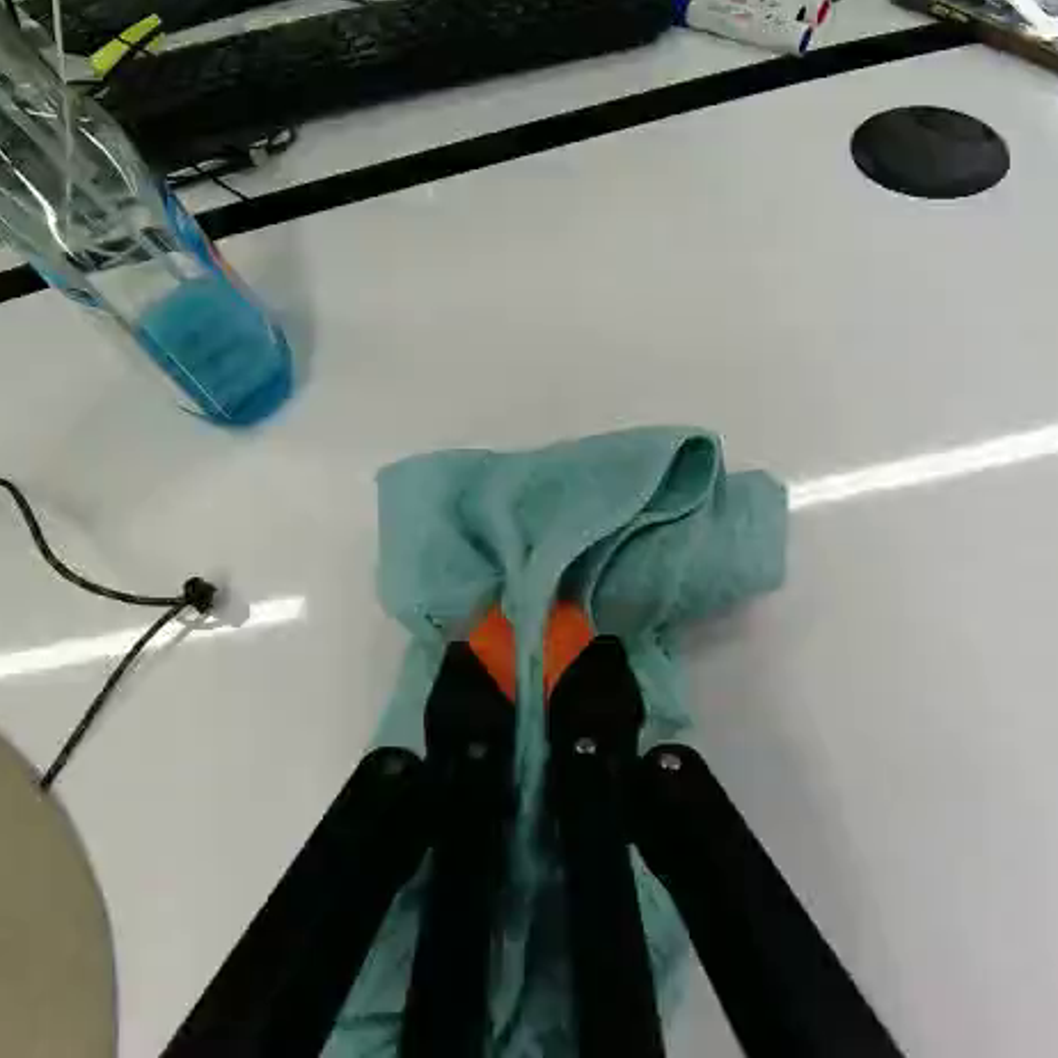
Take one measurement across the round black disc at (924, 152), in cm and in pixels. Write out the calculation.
Physical span ≈ 9.3 cm
Opposite edges: (850, 152), (1008, 152)
Span in the image = 1008 - 850 = 158 px
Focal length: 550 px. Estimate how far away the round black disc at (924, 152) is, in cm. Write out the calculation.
Distance from the camera = focal length × physical span / span in the image = 550 × 9.3 / 158 = 32.4 cm
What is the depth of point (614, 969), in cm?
8.4
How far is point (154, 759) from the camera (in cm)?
24.0
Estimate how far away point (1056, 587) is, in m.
0.221
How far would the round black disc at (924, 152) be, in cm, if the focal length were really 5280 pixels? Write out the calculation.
Distance from the camera = focal length × physical span / span in the image = 5280 × 9.3 / 158 = 310.8 cm
